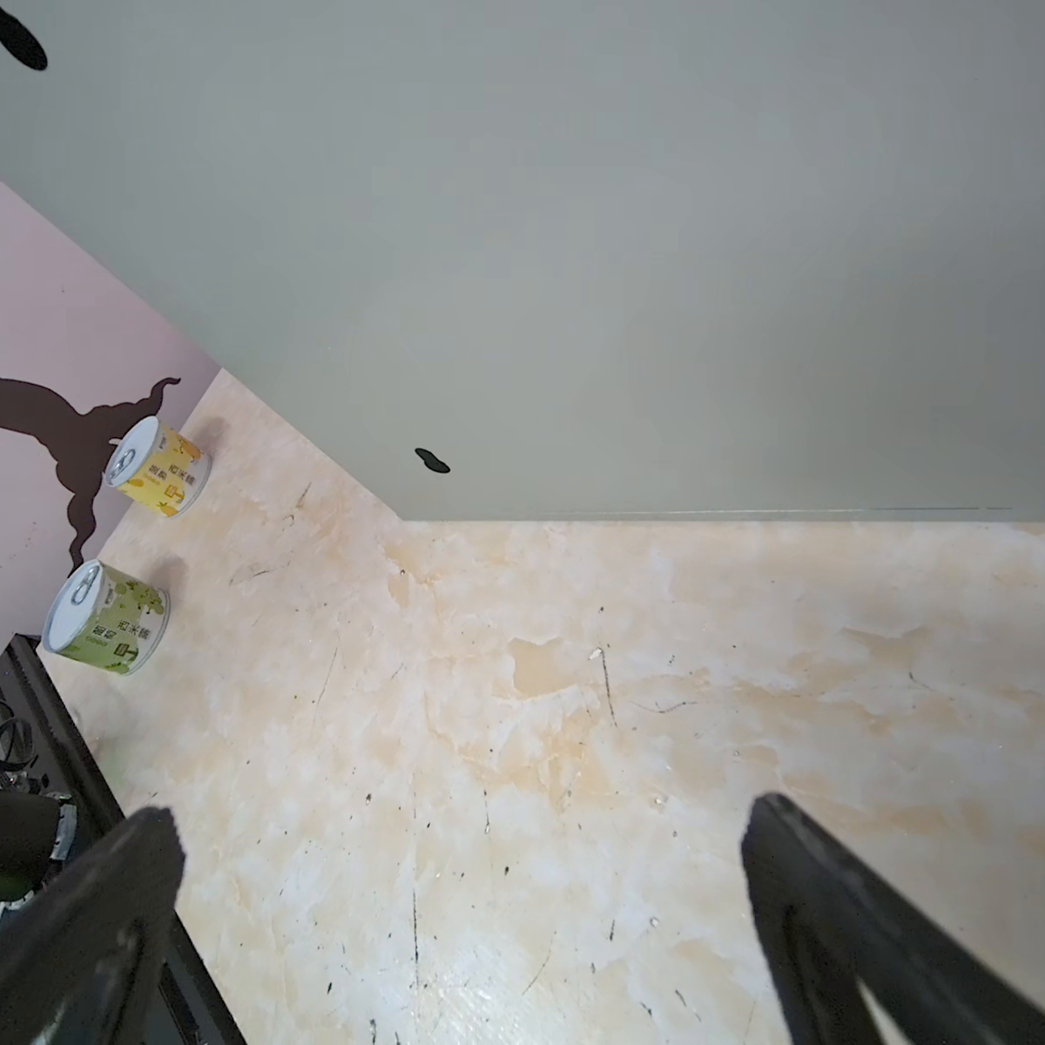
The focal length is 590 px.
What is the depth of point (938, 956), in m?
0.061
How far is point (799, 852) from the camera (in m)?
0.081
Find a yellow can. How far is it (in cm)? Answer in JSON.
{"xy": [161, 469], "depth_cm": 55.5}
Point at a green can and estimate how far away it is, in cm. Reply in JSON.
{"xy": [109, 615], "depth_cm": 47.1}
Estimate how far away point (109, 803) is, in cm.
43.7
